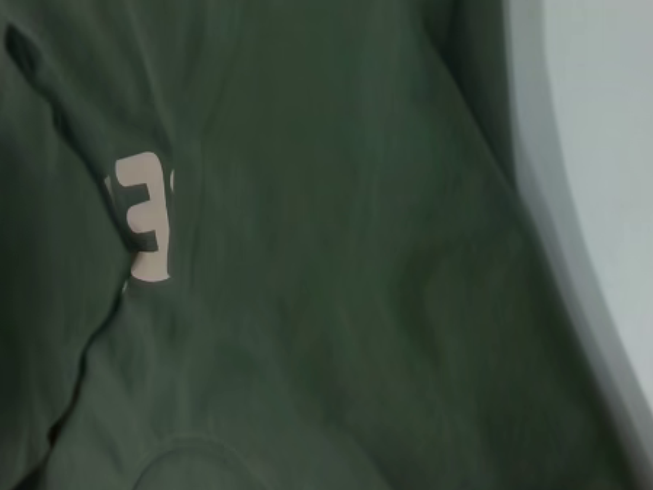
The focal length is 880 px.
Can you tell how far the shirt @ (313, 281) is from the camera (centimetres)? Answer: Roughly 28.3 cm.
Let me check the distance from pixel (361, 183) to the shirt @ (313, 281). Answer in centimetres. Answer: Roughly 3.9 cm in a straight line.
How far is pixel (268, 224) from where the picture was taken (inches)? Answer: Estimated at 11.9 in.
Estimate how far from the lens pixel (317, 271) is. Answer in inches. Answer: About 11.1 in.
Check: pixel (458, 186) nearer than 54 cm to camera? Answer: yep
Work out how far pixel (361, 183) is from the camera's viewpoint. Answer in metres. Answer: I'd estimate 0.263 m.
